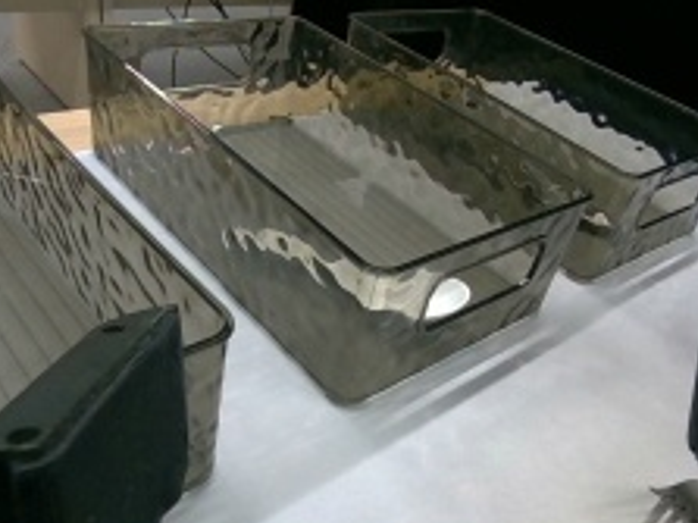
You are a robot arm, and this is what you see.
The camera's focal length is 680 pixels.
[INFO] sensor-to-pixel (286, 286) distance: 30.2 centimeters
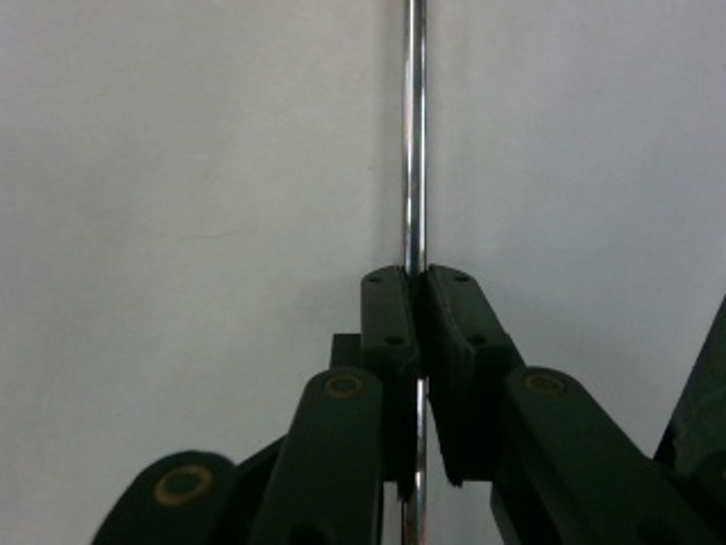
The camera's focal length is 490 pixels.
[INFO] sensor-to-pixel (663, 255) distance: 11.5 centimeters
